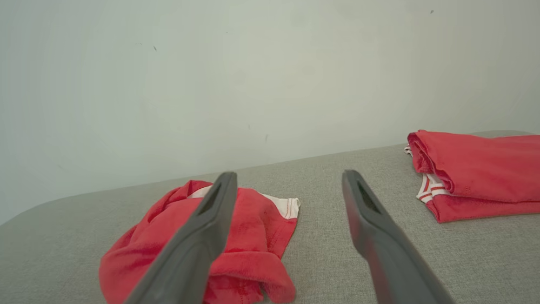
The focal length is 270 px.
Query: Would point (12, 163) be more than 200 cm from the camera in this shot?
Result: Nope.
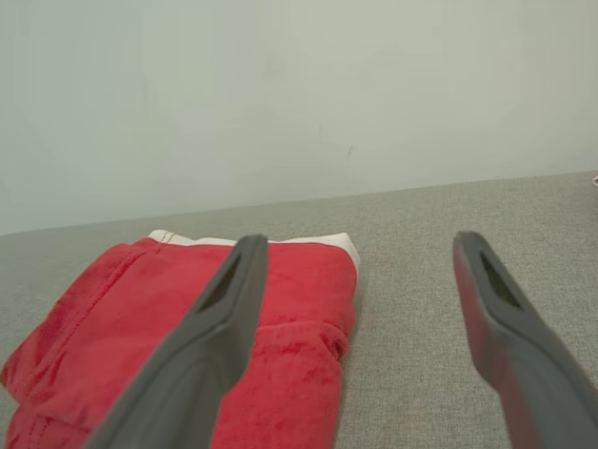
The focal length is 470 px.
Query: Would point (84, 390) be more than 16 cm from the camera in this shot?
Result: Yep.
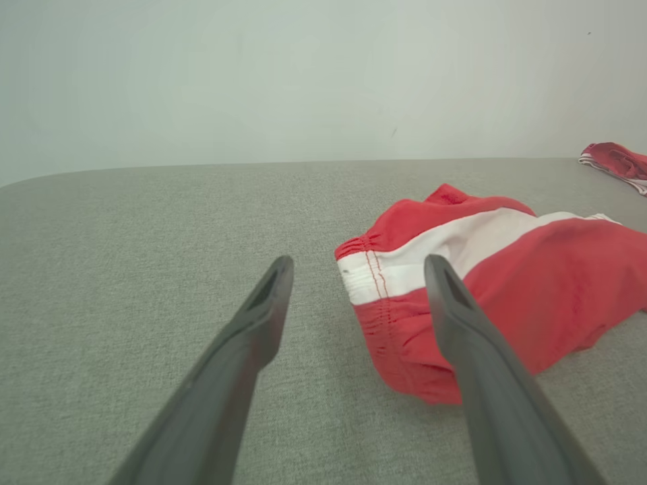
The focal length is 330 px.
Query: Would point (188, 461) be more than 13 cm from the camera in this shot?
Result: Nope.
